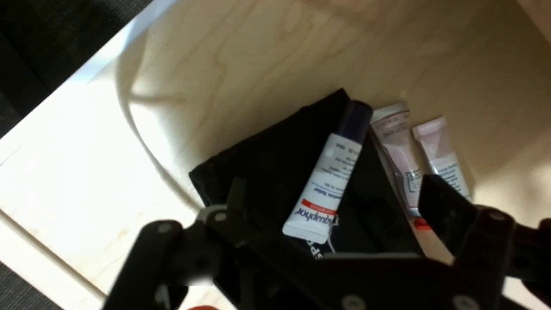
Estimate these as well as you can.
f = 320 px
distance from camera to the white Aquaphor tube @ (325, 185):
174 mm.
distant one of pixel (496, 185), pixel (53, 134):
Pixel (496, 185).
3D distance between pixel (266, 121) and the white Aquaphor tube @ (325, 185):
51 mm.
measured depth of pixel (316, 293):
72 mm.
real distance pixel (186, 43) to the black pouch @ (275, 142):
74 mm.
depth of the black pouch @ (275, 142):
181 mm.
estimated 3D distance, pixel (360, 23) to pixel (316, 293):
166 mm.
